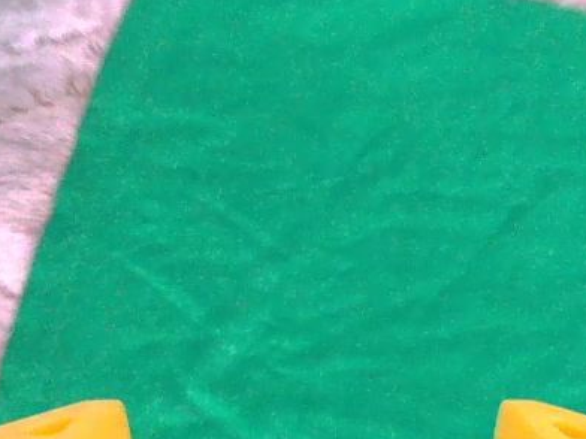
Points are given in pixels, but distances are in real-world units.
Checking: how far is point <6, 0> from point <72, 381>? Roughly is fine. 19 cm.
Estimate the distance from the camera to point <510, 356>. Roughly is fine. 26 cm.
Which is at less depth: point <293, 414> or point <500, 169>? Point <293, 414>.
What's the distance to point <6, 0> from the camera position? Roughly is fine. 29 cm.
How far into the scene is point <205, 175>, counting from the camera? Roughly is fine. 27 cm.
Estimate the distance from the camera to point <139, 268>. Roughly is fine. 25 cm.
